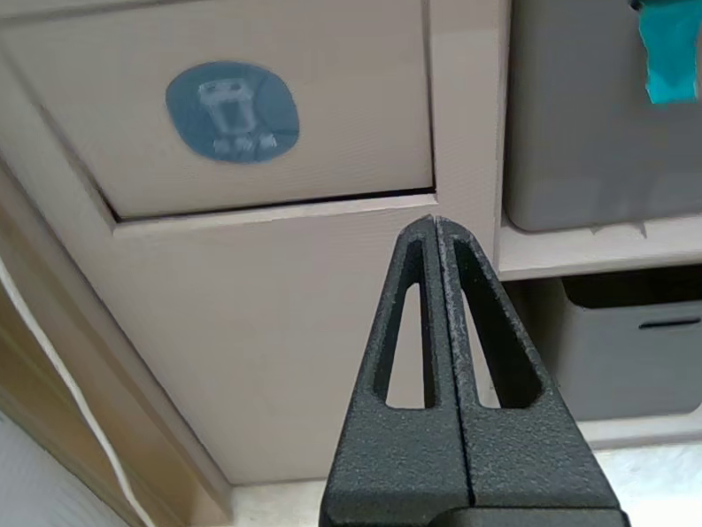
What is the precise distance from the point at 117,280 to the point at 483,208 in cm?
36.5

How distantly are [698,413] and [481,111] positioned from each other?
710 millimetres

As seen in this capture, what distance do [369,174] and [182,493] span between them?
60.4 centimetres

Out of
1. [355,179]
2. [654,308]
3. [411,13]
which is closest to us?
[411,13]

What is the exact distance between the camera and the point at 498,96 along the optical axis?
0.444 metres

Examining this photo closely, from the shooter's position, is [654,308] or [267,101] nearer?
[267,101]

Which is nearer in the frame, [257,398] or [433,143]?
[433,143]

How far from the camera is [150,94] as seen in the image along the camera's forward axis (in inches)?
17.79

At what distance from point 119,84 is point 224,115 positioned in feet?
0.257

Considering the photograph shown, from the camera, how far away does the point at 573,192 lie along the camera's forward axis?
59.2cm

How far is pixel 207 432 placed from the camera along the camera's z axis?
2.719ft

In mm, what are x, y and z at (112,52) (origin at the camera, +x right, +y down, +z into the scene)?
(-170, -151, 424)

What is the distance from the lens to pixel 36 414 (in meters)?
0.638

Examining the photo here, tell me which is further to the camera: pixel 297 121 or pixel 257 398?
pixel 257 398

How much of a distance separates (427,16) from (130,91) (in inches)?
8.99

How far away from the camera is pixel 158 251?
22.14 inches

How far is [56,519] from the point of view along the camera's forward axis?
0.675m

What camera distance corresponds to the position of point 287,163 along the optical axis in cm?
50.8

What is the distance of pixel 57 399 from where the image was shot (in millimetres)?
649

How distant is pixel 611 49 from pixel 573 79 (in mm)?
38

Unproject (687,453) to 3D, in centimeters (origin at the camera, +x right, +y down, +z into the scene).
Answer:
(52.3, 29.6, 87.8)

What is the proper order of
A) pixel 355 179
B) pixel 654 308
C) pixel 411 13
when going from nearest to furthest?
pixel 411 13 → pixel 355 179 → pixel 654 308

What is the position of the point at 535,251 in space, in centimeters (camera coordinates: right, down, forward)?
(20.0, -1.3, 62.5)
